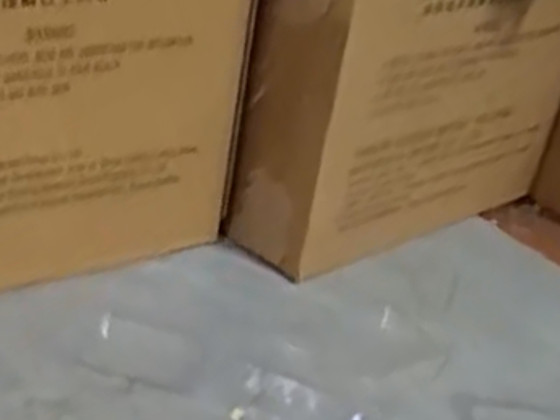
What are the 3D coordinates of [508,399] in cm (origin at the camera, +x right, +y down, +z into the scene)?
(13.1, 10.9, 62.6)

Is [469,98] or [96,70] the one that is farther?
[469,98]

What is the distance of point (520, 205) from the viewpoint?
86.9cm

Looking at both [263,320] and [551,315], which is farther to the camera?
[551,315]

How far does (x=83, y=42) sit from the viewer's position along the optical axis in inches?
22.33

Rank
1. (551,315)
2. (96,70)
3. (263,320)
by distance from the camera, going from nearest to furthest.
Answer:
1. (96,70)
2. (263,320)
3. (551,315)

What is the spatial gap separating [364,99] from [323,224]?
0.290ft

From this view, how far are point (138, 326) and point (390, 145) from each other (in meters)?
0.211

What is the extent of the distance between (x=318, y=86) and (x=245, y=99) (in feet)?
0.228

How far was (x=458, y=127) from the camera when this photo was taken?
0.733 m

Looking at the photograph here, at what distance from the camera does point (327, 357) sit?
2.042ft

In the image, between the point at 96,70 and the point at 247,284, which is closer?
the point at 96,70

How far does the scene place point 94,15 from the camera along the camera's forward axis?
22.22 inches

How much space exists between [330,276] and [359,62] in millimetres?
156

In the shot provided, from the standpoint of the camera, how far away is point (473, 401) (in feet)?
2.027

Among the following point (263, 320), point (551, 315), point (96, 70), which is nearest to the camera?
point (96, 70)

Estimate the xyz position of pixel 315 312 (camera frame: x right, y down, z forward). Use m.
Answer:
(0.022, 0.065, 0.663)

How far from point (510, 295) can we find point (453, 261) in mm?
48

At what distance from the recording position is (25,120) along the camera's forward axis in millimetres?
571

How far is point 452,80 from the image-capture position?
70.2 centimetres

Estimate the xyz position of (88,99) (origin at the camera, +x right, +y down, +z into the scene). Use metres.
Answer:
(-0.114, -0.066, 0.591)

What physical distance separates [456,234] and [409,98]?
6.06 inches

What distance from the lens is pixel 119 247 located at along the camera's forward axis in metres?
0.659
